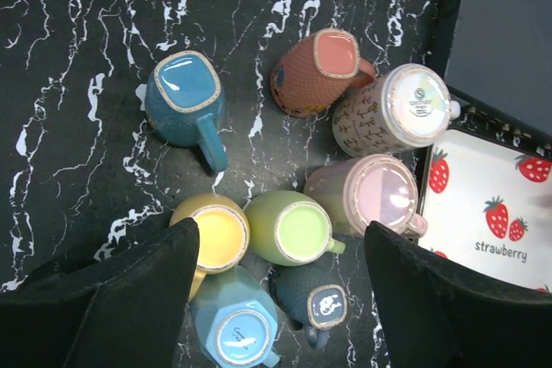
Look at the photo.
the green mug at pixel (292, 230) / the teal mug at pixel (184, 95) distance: 5.9in
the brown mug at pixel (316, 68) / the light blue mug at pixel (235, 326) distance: 9.7in
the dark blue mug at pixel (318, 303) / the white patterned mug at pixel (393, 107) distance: 8.1in
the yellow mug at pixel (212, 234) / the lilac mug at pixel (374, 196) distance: 6.0in
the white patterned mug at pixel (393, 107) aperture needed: 3.1in
